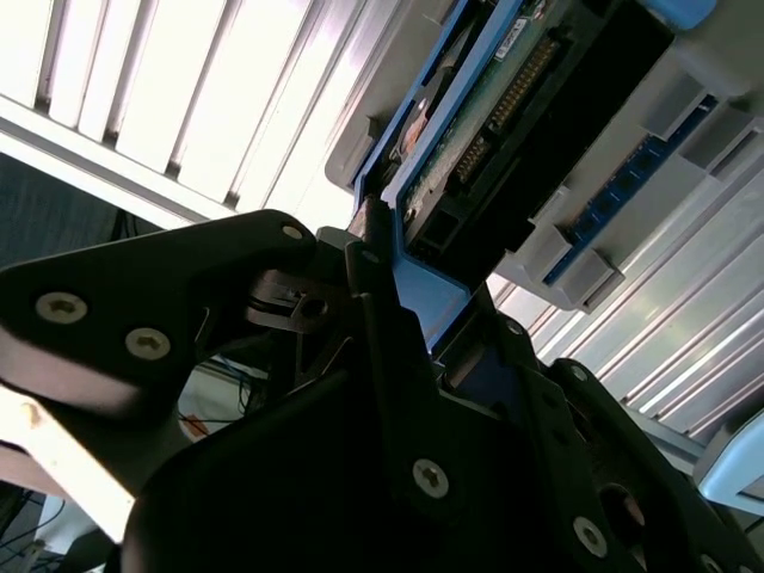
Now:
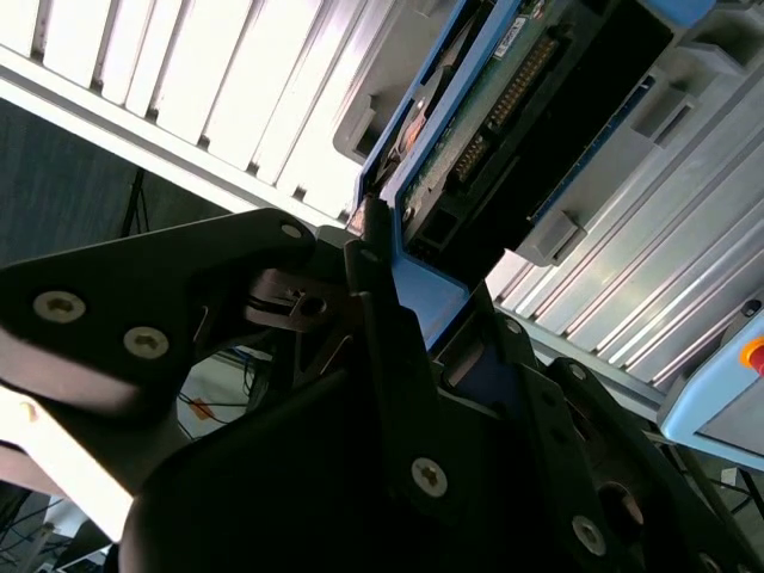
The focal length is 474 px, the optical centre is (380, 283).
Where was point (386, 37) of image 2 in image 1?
[388, 47]
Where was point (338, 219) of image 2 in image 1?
hidden
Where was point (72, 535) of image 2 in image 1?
[64, 552]
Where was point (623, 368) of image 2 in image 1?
[656, 418]
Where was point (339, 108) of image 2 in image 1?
[333, 130]
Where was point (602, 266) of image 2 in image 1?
[637, 309]
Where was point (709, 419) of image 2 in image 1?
[757, 478]
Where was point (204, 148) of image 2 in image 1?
[174, 177]
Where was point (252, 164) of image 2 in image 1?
[231, 194]
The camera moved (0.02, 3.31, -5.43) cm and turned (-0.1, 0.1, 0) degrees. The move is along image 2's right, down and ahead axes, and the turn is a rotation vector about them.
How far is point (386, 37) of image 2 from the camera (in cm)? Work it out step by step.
Same point in image 1: (388, 47)
Lens distortion: small
Corrected for the turn = (388, 47) rotated by (0.1, -0.1, 0) degrees = (387, 46)
Shift in y = 46 − 37 = 9 px, too small to triangulate
Depth by eye ≈ 31.1 cm
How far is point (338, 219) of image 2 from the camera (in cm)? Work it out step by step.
Same point in image 1: hidden, so can't triangulate
Depth by eye ≈ 38.7 cm
